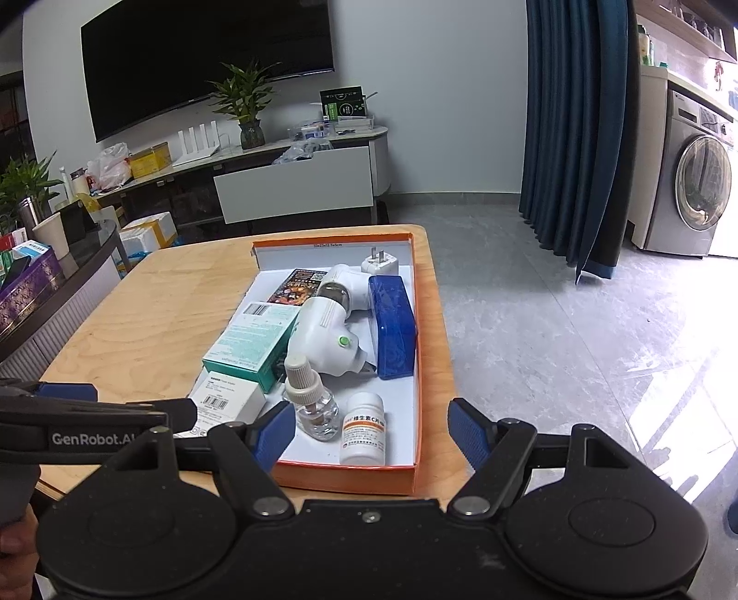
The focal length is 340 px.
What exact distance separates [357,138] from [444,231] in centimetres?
57.3

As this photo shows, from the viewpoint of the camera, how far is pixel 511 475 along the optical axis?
0.066m

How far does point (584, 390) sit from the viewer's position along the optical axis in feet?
2.420

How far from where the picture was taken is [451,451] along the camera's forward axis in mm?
243

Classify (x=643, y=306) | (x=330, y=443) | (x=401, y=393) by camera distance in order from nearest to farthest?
(x=330, y=443) → (x=401, y=393) → (x=643, y=306)

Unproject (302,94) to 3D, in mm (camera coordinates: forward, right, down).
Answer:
(1349, -327, -1086)

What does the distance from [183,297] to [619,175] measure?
120.1 cm

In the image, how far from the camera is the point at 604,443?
72 mm

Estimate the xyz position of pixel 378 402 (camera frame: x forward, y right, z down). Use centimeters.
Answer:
(26.5, 0.6, 6.2)

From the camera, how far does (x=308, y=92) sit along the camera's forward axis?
134.6cm

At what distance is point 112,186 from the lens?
1.242m

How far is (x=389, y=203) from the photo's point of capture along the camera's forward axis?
1.750 metres

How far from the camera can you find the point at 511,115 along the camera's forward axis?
54.12 inches

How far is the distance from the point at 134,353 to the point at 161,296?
139 mm

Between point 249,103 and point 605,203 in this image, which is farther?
point 249,103

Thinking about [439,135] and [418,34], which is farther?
[439,135]

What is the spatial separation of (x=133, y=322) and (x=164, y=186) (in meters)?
1.196

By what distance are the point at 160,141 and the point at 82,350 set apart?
1.587 m

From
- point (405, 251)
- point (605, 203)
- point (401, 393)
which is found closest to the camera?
point (401, 393)

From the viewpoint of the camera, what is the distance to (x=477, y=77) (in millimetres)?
1268

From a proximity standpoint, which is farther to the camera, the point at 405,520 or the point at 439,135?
the point at 439,135

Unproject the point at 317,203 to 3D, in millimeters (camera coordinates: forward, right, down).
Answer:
(1247, -204, -455)

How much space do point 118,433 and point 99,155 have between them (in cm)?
186.4
